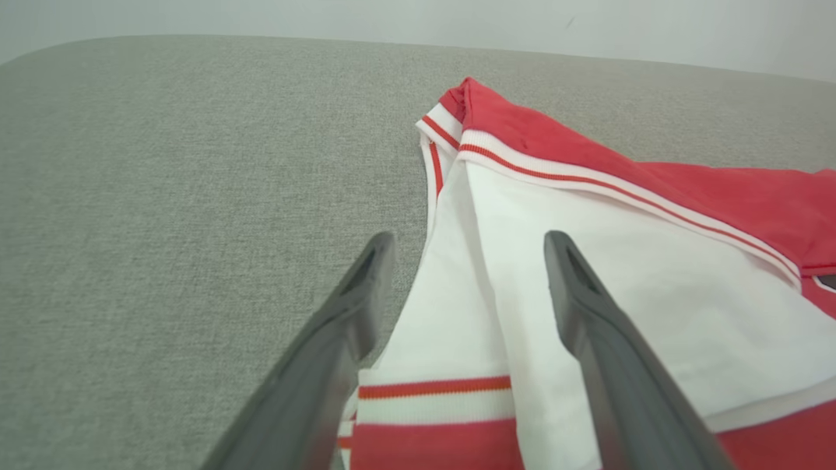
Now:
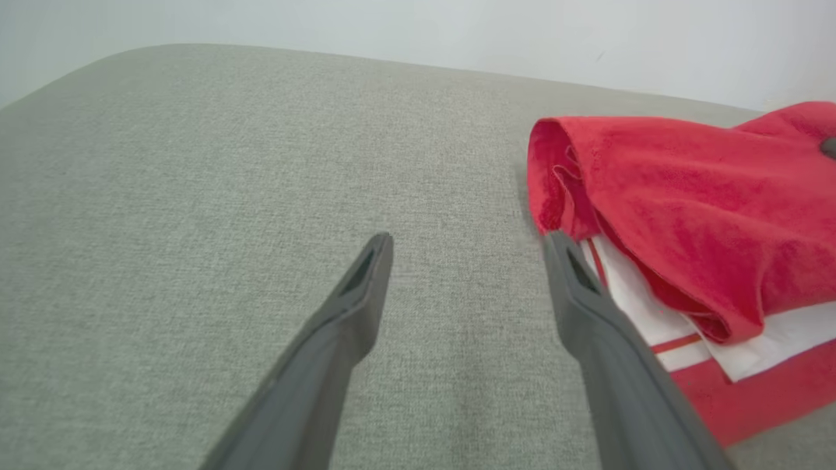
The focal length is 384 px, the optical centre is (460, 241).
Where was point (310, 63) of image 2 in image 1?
[243, 49]
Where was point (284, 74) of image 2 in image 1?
[210, 64]
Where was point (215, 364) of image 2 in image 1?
[109, 453]
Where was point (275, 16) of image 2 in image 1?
[208, 0]
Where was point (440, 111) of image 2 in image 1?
[394, 94]
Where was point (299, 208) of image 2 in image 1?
[218, 231]
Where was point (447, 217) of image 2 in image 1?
[404, 225]
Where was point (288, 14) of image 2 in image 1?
out of view
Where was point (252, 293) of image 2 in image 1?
[156, 351]
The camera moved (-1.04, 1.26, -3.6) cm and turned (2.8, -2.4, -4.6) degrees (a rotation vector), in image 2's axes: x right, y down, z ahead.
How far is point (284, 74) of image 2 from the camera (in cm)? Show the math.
In image 1: (210, 64)
Lens distortion: too large to triangulate
Depth by eye ~ 32.0 cm
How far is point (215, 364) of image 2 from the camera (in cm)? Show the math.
In image 1: (109, 453)
Lens distortion: too large to triangulate
Depth by eye ~ 14.5 cm
